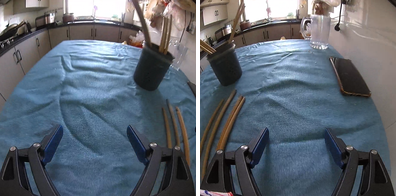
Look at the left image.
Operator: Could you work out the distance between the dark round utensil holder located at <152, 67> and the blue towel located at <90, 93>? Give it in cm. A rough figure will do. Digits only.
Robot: 14
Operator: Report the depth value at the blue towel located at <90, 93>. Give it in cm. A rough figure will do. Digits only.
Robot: 18
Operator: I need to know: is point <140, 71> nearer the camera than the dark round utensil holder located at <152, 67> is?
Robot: No.
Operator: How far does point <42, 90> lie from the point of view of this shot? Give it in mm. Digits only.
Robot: 174
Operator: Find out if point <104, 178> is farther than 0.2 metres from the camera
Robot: No.
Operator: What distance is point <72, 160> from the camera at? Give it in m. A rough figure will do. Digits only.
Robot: 0.10
